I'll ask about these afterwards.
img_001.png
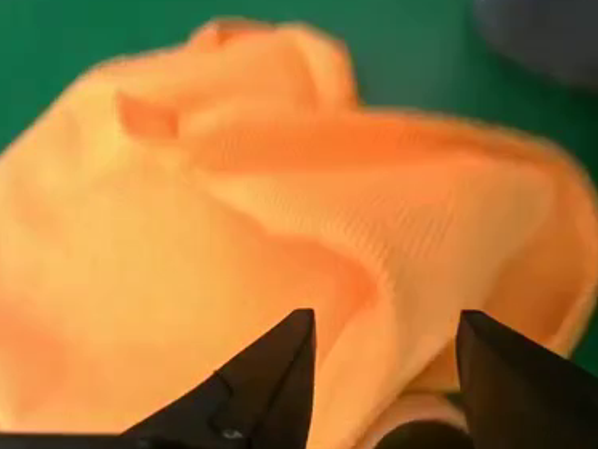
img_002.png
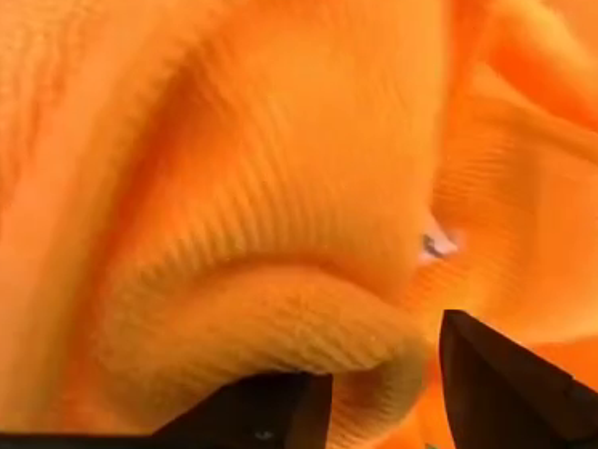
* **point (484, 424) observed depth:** 7.6 centimetres
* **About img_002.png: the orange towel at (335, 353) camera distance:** 8.0 centimetres
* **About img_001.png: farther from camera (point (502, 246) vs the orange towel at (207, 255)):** the orange towel at (207, 255)
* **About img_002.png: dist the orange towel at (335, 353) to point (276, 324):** 1.0 centimetres
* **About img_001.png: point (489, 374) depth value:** 8.2 centimetres
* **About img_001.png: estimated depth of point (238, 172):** 18.2 centimetres
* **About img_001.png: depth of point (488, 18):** 19.5 centimetres
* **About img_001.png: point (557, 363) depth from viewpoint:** 7.5 centimetres
